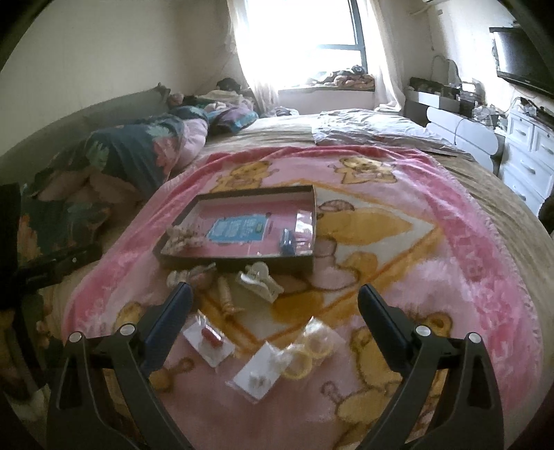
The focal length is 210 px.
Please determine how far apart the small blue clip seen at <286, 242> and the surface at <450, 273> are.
11.4 inches
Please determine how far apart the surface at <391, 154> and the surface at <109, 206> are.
39.1 inches
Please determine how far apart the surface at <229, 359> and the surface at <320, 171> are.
21.6 inches
